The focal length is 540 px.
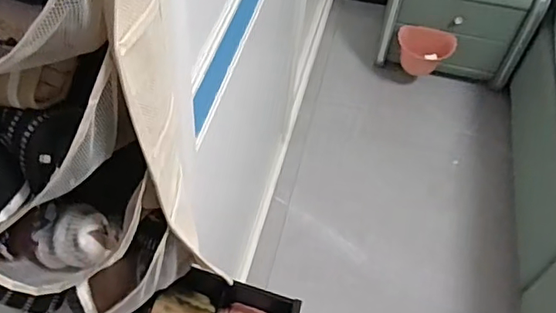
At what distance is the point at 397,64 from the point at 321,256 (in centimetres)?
73.5

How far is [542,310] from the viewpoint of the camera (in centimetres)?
131.1

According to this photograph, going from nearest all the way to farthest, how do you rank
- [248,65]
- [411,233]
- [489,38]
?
[248,65] → [411,233] → [489,38]

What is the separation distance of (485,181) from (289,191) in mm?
698

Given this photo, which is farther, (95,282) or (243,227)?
(243,227)

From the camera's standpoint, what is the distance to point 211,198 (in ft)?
4.489

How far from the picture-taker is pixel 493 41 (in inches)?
72.29

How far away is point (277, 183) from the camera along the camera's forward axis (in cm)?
169.5

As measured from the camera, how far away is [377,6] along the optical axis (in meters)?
2.222

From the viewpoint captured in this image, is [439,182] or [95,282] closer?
[95,282]

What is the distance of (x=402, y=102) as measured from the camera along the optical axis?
78.64 inches

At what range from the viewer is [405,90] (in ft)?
6.507

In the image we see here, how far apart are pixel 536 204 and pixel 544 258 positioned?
16.3cm

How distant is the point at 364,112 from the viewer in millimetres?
2033

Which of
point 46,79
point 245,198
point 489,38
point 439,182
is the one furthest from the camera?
point 439,182

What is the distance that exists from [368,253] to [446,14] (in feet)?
2.664

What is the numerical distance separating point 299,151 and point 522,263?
685 mm

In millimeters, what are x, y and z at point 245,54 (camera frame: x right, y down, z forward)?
(-84, -255, 1326)

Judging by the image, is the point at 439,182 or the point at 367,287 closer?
the point at 367,287

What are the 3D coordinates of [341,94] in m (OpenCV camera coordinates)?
(0.226, -0.232, 2.021)

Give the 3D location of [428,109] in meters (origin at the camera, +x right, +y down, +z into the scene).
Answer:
(0.520, -0.172, 1.989)

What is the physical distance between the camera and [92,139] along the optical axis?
0.318m

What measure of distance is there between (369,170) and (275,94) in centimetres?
72.8
